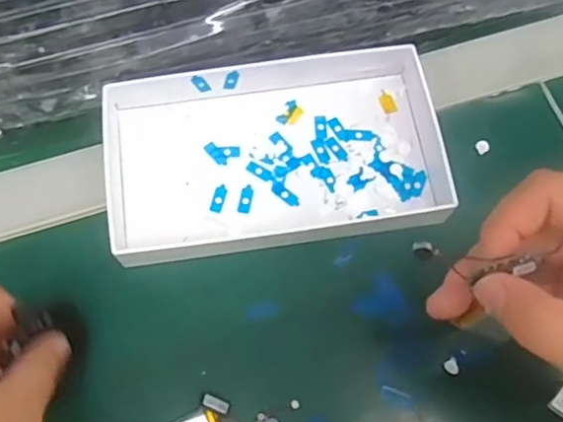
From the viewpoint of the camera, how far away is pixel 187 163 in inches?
13.22

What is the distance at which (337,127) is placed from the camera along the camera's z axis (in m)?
0.346

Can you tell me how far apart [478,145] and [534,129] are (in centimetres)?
3.4

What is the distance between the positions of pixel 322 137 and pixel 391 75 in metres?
0.057

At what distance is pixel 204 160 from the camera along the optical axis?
1.105 ft

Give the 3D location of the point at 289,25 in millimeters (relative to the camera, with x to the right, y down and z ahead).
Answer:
(4, -106, 341)

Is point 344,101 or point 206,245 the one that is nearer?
point 206,245

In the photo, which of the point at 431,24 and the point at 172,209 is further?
the point at 431,24

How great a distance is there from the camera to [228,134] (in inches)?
13.49

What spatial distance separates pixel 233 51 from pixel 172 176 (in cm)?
8.1

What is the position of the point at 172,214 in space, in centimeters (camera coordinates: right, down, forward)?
(-5.9, 0.1, 32.3)

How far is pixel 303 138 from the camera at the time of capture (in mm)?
343

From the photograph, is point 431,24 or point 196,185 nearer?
point 196,185

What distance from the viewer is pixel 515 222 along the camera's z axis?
0.220m

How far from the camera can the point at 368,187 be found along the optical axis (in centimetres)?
33.2

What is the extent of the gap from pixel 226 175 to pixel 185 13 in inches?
3.57

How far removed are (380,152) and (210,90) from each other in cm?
10.2

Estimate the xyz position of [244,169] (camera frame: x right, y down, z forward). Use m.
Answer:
(-0.021, -0.024, 0.336)

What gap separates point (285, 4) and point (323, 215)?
116mm

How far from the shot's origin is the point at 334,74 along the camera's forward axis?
346 millimetres

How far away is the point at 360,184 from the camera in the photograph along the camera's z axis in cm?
33.3
